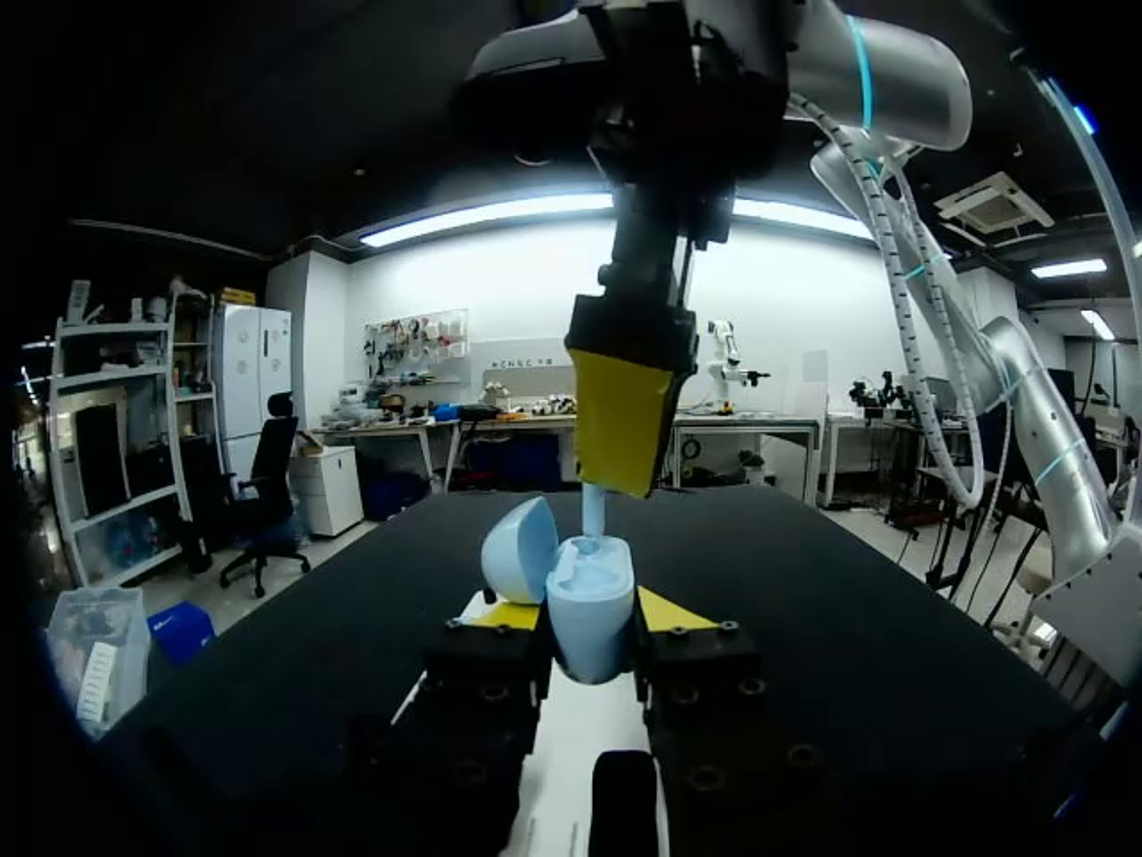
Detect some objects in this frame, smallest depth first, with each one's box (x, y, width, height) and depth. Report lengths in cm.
1. white cabinet: [289, 446, 75, 90]; 212.4 cm
2. tool pegboard: [364, 309, 107, 77]; 308.6 cm

